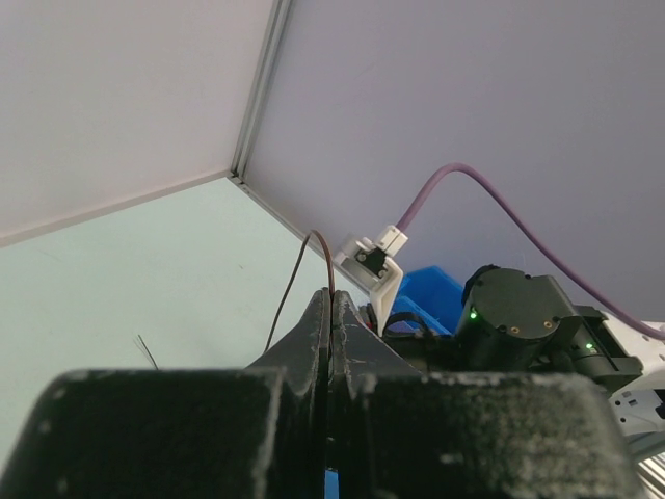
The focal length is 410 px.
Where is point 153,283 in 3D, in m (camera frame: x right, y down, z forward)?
(-0.314, 0.053, 0.693)

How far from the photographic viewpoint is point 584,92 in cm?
60.3

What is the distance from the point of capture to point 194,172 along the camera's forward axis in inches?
36.64

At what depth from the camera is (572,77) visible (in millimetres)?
605

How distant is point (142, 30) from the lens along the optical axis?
24.34 inches

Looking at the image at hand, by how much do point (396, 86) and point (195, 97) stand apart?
0.388 meters

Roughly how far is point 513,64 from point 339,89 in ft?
1.088

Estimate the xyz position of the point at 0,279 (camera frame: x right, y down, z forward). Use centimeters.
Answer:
(-50.0, 3.9, 59.8)

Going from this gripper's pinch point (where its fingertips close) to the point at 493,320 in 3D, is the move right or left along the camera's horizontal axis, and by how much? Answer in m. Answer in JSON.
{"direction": "right", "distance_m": 0.099}

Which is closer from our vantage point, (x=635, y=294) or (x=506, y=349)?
(x=506, y=349)

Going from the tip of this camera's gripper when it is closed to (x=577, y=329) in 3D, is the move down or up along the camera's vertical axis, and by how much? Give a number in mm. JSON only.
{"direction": "down", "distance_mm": 34}

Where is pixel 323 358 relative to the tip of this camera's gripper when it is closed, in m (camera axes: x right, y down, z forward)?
(-0.001, 0.005, -0.062)

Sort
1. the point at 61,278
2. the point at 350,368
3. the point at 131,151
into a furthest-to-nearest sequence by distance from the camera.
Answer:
1. the point at 131,151
2. the point at 61,278
3. the point at 350,368

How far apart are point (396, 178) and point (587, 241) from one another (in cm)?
36.1

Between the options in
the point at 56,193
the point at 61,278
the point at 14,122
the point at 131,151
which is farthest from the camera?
the point at 131,151

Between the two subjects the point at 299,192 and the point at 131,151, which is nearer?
the point at 131,151

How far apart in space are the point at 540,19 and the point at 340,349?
0.697 m

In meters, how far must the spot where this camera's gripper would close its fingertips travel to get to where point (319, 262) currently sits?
0.744

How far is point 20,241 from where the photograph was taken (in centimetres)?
65.7

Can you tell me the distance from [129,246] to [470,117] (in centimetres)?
64.8

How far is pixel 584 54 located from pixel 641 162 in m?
0.181

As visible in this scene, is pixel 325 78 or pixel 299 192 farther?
pixel 299 192

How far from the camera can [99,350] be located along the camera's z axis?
1.897 ft

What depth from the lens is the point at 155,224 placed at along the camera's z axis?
793 mm

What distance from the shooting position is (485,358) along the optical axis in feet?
0.874

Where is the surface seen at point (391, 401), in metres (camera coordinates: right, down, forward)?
(0.005, 0.012, 0.033)

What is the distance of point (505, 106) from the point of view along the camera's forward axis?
2.193 ft
